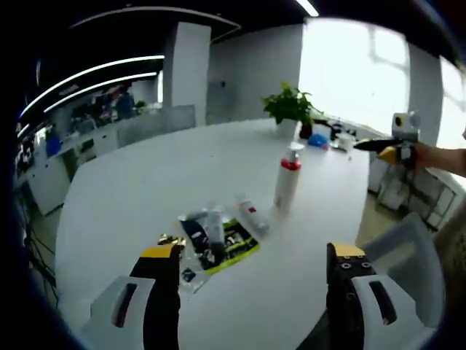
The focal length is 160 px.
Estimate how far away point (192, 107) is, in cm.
174.6
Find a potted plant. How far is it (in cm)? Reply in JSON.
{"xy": [290, 107], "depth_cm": 86.6}
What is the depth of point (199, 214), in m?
0.344
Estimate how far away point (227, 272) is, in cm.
22.9
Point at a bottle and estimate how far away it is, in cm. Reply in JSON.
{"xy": [290, 163], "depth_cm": 30.5}
